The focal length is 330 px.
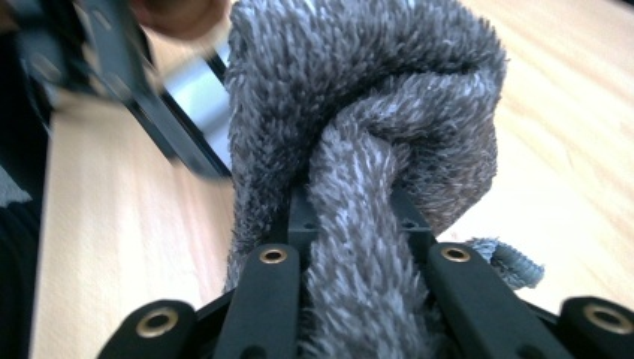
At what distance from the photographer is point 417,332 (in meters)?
0.058

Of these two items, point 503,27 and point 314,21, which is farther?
point 503,27

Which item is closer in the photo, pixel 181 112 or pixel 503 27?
pixel 181 112

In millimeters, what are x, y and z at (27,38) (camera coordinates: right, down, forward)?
(-90, -44, 101)

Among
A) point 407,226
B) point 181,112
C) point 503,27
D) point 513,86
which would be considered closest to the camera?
point 407,226

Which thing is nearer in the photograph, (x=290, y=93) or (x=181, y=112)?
(x=290, y=93)

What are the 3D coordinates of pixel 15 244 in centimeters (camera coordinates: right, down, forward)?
(-24.2, 5.2, 25.9)

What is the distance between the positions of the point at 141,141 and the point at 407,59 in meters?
0.231

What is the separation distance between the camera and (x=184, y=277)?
18.5 centimetres

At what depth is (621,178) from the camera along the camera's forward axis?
227 millimetres

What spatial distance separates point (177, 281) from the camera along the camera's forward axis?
0.603 feet

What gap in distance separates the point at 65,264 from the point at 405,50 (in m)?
0.219

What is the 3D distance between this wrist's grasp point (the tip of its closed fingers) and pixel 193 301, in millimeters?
117

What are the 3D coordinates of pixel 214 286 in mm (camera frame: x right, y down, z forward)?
(-57, 60, 182)

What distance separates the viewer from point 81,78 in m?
0.109

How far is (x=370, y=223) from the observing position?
7.1 cm

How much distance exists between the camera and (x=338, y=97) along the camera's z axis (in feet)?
0.263

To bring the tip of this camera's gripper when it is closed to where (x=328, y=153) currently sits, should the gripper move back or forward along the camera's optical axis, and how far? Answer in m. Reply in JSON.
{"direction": "back", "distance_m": 0.031}

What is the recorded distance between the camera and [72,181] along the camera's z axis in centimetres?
22.6

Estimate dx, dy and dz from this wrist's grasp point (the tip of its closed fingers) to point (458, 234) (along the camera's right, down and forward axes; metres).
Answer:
(0.079, 0.027, 0.089)

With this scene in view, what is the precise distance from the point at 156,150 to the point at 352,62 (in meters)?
0.213

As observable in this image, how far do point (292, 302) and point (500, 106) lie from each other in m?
0.279

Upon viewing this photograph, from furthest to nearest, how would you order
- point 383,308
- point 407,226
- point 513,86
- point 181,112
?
point 513,86 > point 181,112 > point 407,226 > point 383,308

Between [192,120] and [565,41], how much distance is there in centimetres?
38.8

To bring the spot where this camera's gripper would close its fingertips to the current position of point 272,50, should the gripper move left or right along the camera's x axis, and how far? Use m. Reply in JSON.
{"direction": "left", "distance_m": 0.018}

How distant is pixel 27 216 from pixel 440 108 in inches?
14.00

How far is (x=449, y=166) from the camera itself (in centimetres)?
9.4
